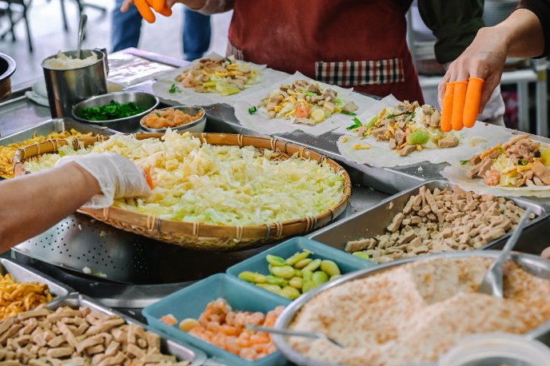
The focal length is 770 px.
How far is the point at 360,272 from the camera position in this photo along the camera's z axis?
1.70 meters

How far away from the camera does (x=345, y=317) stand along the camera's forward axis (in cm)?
155

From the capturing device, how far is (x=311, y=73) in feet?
12.1

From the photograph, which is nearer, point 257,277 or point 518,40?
point 257,277

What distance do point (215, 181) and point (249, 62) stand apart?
1.53 m

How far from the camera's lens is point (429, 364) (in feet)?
4.38

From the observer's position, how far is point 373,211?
94.3 inches

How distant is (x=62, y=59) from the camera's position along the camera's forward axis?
11.7 feet

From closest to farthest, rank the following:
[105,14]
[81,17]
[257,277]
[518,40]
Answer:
[257,277] → [518,40] → [81,17] → [105,14]

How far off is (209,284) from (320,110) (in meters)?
1.41

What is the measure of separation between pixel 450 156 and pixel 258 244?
916 mm

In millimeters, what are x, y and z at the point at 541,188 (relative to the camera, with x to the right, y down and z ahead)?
(852, 19, 2452)

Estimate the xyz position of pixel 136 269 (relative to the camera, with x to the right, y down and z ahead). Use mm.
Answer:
(-416, 260, 2291)

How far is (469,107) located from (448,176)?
0.79 ft

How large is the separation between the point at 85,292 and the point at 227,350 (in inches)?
25.3

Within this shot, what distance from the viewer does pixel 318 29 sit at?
3589mm

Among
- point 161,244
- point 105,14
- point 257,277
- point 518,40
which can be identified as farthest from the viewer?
point 105,14

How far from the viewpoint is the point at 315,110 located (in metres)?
3.20

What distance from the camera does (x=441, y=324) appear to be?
1.40m

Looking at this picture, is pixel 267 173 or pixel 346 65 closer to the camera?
pixel 267 173

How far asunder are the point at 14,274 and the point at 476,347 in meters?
1.44

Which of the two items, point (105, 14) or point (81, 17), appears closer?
point (81, 17)

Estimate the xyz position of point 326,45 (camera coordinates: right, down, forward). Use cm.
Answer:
(24, -65, 362)
